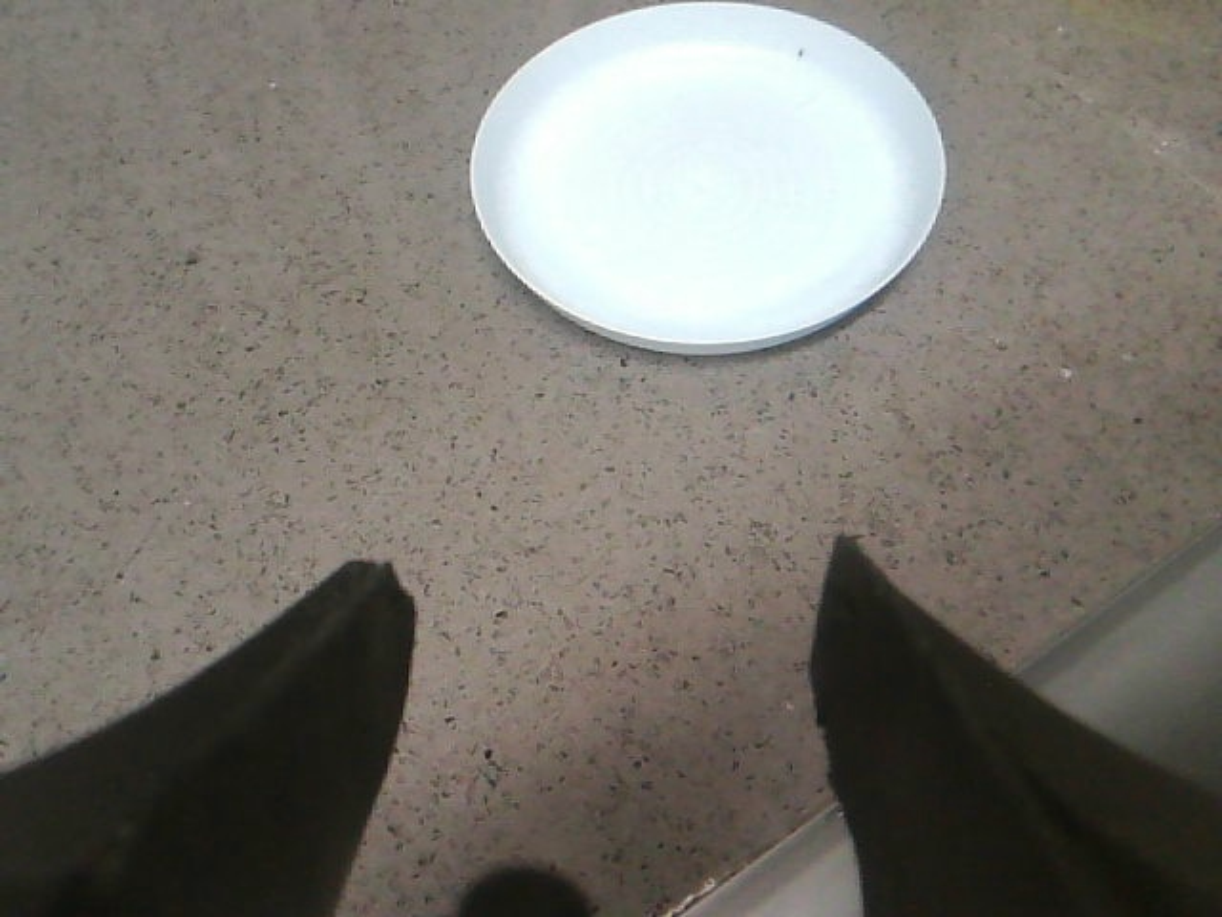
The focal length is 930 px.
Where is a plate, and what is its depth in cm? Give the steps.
Pixel: (707, 176)
Edges: (470, 177), (944, 177)
Apparent size = 944 - 470 = 474 px
Actual size: about 18.2 cm
Distance from the camera = focal length * actual size / apparent size = 930 * 18.2 / 474 = 35.7 cm
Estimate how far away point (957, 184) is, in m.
0.378
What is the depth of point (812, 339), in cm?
34.3
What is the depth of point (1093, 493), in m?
0.306
